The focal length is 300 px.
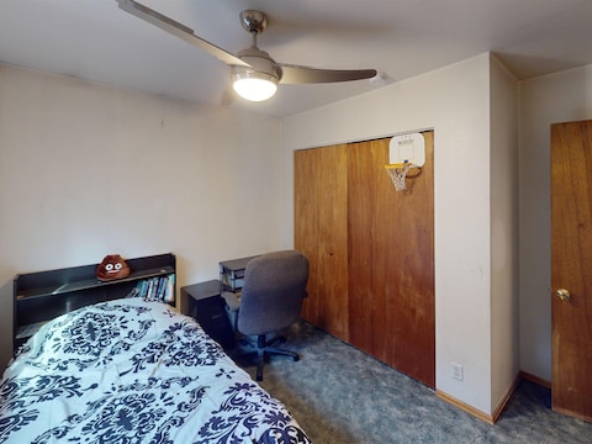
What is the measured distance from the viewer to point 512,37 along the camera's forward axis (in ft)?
5.17

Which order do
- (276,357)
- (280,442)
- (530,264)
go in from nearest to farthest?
(280,442)
(530,264)
(276,357)

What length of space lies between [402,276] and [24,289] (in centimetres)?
283

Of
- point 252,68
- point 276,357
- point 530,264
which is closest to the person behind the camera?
point 252,68

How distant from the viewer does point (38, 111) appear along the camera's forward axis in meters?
2.41

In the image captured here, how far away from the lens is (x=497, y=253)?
1878mm

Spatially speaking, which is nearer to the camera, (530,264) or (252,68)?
(252,68)

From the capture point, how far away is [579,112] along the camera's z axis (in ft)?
6.25

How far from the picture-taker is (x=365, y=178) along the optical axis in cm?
263

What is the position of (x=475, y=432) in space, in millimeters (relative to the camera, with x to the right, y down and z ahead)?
(1127, 1314, 1747)

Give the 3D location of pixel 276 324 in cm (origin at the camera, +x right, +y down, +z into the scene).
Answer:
(-14, 84, 245)

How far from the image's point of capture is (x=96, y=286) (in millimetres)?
2476

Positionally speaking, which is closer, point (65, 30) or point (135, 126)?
point (65, 30)

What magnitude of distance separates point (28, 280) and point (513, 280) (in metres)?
3.61

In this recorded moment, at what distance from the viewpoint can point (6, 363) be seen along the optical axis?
2367 mm

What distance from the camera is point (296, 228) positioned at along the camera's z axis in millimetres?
3488

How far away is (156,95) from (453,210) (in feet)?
8.92

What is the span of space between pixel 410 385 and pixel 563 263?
1405 mm

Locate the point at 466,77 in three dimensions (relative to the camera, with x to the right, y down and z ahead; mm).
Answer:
(1140, -962, 1862)

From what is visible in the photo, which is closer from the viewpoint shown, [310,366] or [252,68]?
[252,68]

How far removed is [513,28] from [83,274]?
3370 mm

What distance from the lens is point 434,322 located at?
7.01 feet

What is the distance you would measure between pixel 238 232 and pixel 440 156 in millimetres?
2220
